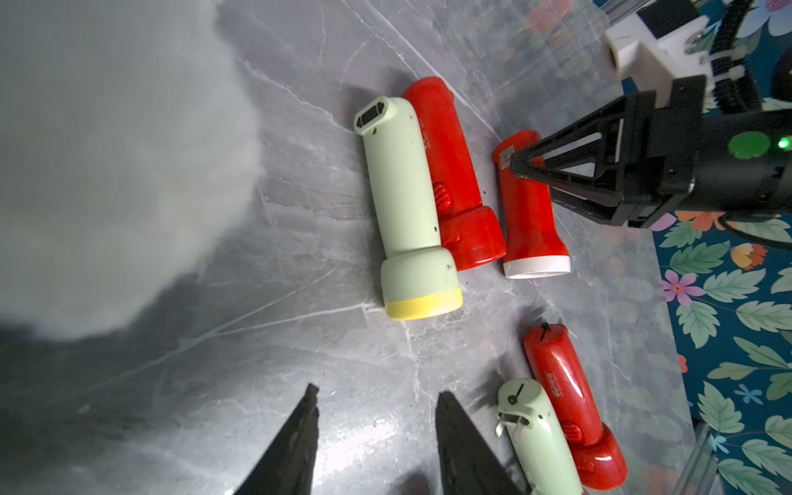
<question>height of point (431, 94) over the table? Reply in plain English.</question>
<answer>Its height is 3.4cm.</answer>
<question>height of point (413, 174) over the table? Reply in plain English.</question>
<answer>Its height is 3.5cm.</answer>
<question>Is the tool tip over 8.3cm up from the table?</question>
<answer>nope</answer>
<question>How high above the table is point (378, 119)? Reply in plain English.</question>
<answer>Its height is 3.1cm.</answer>
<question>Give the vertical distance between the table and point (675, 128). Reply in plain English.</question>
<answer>It's 11.6cm up.</answer>
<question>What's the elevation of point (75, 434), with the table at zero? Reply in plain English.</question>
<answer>It's 0.0cm up.</answer>
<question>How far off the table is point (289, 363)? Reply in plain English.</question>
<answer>Its height is 0.0cm.</answer>
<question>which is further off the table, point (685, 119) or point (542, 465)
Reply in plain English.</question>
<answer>Point (685, 119) is higher.</answer>
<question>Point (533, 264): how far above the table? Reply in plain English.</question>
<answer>Its height is 3.3cm.</answer>
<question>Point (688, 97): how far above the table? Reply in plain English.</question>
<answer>Its height is 12.2cm.</answer>
